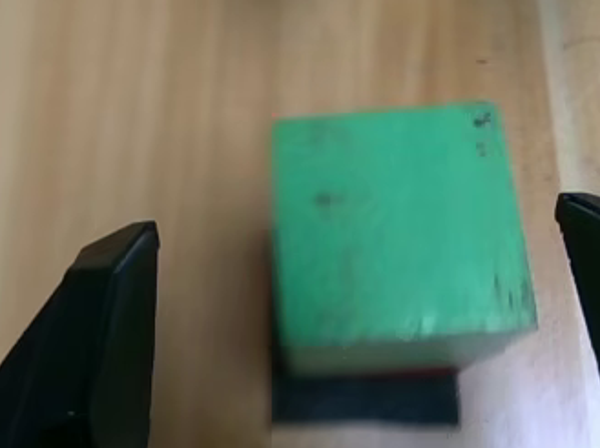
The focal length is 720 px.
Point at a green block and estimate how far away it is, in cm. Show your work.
Pixel: (403, 274)
Opposite edges: (276, 251), (519, 230)
Size in the image = √((519 − 276)² + (251 − 230)²) = 244 px
True size ≈ 4.4 cm
Depth = focal length × true size ÷ size in the image = 720 × 4.4 ÷ 244 = 13.0 cm
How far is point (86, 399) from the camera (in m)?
0.078
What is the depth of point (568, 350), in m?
0.190
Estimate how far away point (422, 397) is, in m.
0.186
